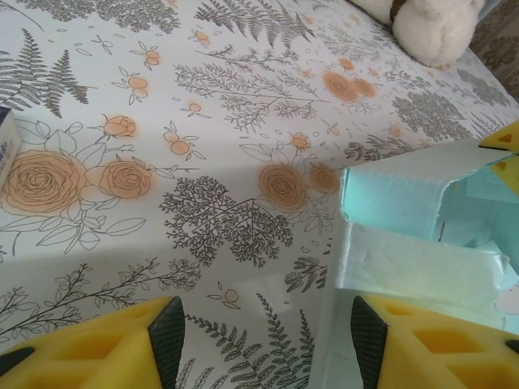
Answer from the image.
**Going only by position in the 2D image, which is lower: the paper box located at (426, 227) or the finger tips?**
In the 2D image, the finger tips appear lower than the paper box located at (426, 227).

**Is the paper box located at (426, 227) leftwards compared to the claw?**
No

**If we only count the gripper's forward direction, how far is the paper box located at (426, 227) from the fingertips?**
Looks like 2.2 cm.

